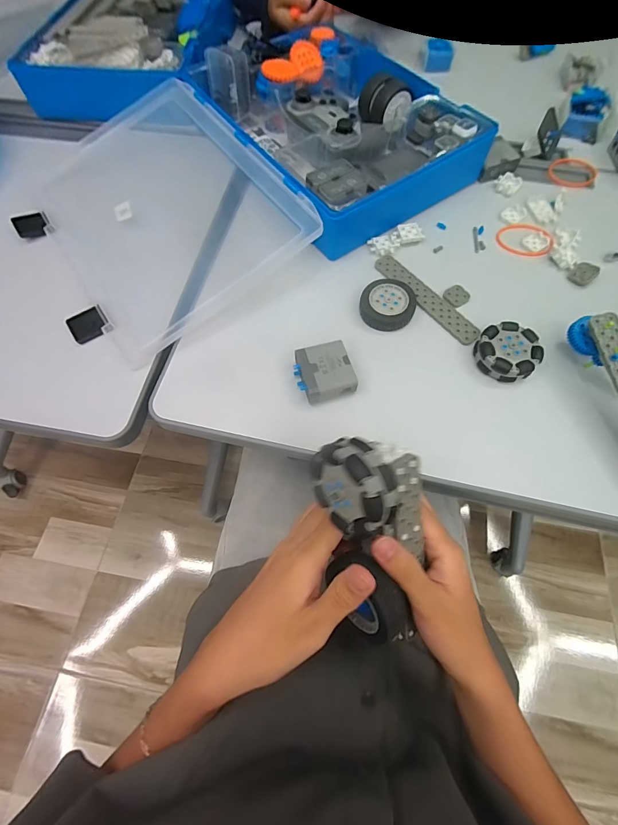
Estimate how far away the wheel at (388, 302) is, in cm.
41.1
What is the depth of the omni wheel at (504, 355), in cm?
38.1
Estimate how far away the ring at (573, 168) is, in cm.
50.7
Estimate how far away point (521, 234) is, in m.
0.464
